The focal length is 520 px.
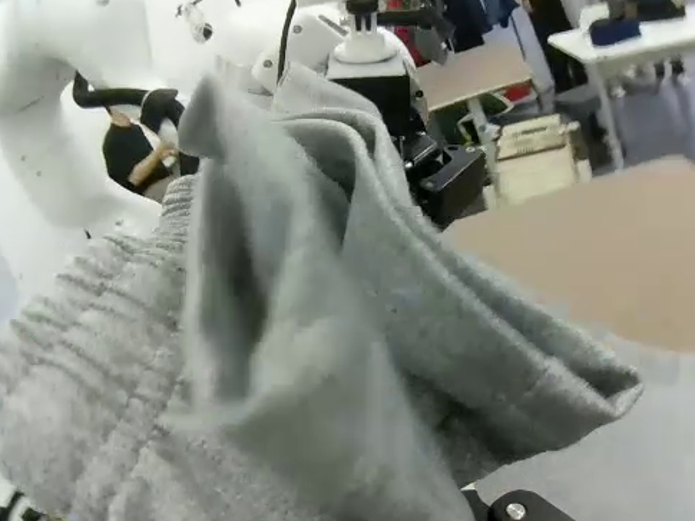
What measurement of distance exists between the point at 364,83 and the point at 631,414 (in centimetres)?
34.0

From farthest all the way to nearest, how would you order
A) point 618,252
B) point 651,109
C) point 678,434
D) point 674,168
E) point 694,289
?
point 651,109
point 674,168
point 618,252
point 694,289
point 678,434

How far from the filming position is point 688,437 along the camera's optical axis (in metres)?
0.331

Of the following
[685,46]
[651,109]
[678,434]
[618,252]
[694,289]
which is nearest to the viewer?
[678,434]

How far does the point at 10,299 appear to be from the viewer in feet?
3.301

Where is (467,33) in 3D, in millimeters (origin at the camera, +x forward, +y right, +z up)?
(3734, 915, 1794)

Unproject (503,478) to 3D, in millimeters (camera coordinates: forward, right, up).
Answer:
(387, 127, -180)

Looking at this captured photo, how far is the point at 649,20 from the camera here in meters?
1.633

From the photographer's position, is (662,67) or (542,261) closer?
(542,261)

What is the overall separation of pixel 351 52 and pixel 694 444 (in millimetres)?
379

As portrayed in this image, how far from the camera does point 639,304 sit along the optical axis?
490 millimetres

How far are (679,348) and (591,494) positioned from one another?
0.591ft

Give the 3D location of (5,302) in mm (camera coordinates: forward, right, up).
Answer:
(963, -753, -82)

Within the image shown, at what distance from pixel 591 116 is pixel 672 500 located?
115.10 inches

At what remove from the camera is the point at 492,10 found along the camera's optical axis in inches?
143.72

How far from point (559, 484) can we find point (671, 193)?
0.489 m

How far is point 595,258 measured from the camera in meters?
0.592

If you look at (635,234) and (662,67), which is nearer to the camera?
(635,234)

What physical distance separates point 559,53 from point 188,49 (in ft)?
9.650

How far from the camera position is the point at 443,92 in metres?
2.246

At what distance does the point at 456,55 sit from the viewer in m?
2.959

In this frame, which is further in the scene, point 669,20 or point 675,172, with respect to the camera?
point 669,20

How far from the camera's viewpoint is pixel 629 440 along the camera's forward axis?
358mm
